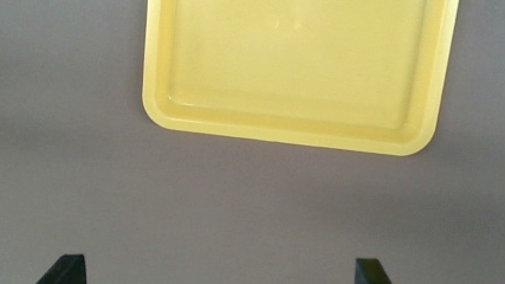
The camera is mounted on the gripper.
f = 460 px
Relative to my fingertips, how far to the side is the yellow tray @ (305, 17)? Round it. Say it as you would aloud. Right seven centimetres
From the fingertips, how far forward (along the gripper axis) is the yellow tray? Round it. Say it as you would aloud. Thirty-seven centimetres
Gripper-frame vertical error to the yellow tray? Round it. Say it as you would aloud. Up eleven centimetres
